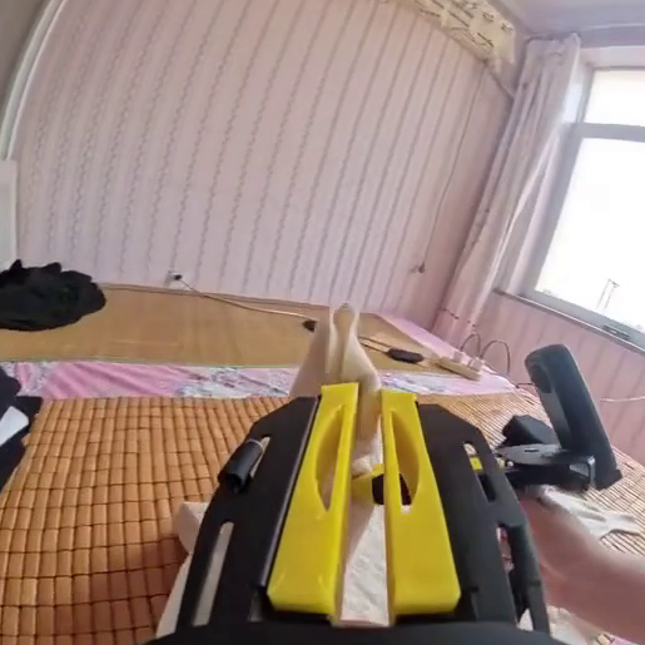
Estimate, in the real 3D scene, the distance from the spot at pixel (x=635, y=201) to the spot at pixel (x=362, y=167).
1.64 metres.
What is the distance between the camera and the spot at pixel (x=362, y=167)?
1.88 metres.
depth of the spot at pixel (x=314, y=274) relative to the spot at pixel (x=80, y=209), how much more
0.58 metres.
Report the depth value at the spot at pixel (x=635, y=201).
1.51 metres.
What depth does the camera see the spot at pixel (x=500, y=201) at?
2.00 metres.
